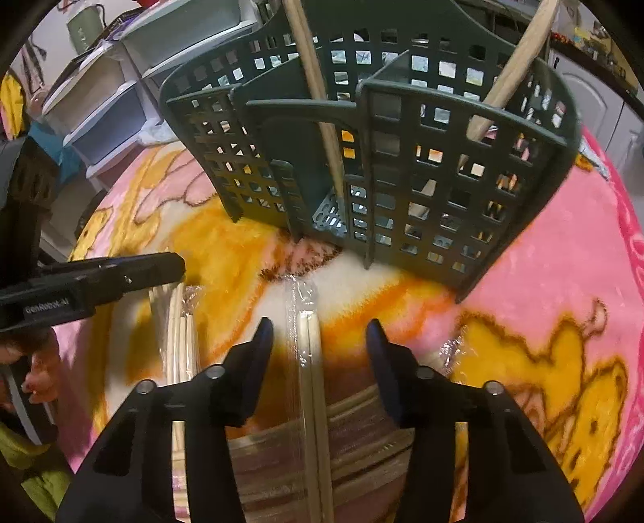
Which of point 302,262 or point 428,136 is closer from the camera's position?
point 428,136

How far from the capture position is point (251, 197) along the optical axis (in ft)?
0.492

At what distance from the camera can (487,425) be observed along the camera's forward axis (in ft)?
0.165

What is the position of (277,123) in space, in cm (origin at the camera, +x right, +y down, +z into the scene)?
(-1.8, -6.1, 9.4)

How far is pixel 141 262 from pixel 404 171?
0.471 feet

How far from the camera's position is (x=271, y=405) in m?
0.115

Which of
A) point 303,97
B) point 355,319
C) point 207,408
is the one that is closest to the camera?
point 207,408

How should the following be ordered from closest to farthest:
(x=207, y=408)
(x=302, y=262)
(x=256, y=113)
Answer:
(x=207, y=408) → (x=256, y=113) → (x=302, y=262)

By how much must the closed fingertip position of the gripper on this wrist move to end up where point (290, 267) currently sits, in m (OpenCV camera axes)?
(-0.019, -0.034, 0.024)

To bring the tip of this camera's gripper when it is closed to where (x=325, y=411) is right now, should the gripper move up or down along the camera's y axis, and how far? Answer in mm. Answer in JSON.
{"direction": "down", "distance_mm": 32}

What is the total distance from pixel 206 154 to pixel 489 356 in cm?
20.1

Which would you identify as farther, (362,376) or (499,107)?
(362,376)

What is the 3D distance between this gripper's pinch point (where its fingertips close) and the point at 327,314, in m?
0.011

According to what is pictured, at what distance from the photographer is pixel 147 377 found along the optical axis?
5.16 inches

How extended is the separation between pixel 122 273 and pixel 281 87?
12.6 cm

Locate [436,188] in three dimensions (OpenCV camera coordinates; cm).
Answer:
(4.1, -2.6, 7.7)

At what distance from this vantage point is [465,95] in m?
0.088

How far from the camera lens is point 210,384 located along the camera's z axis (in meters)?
0.071

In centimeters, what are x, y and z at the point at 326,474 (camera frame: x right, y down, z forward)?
(0.3, 10.0, 8.6)

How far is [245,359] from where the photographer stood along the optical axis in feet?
0.291

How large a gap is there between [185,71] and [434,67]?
5.31 inches

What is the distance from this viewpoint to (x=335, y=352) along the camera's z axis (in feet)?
0.407

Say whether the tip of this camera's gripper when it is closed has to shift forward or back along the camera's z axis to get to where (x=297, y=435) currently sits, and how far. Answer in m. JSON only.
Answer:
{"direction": "back", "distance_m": 0.030}

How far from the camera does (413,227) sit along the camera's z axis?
0.110 meters

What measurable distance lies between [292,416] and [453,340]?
0.094m

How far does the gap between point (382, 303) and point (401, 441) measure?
7.7cm

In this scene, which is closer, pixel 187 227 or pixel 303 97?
pixel 303 97
